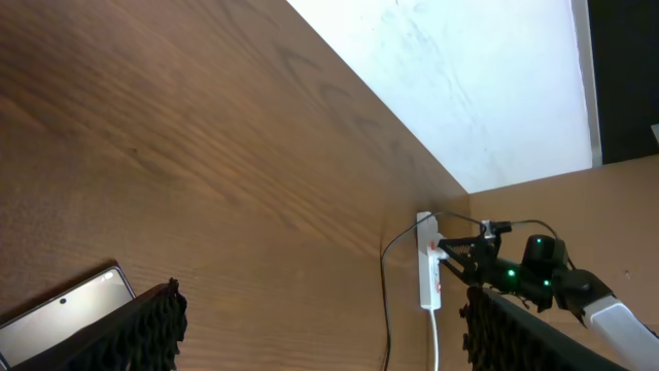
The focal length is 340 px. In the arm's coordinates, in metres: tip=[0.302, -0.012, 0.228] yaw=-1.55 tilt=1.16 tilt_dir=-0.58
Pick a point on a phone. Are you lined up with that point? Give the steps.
Phone: pixel (35, 331)
Where the gripper would land if lowered vertically: (57, 313)
Error right in the image ≈ -0.008 m
Error up in the image ≈ -0.011 m
Image right, in the arm's axes = (cos(yaw), sin(yaw)) = (cos(-1.55), sin(-1.55)) = (0.021, -1.000)
Image up, in the arm's axes = (-sin(yaw), cos(yaw)) = (1.000, 0.021)
Move = error right × image right + error up × image up = -0.008 × (0.021, -1.000) + (-0.011) × (1.000, 0.021) = (-0.011, 0.008) m
New position = tip + move = (0.302, -0.012) + (-0.011, 0.008) = (0.291, -0.004) m
Length of the move = √((-0.011)² + 0.008²) = 0.014 m
Lined up (within 0.02 m)? 0.014 < 0.02, so yes
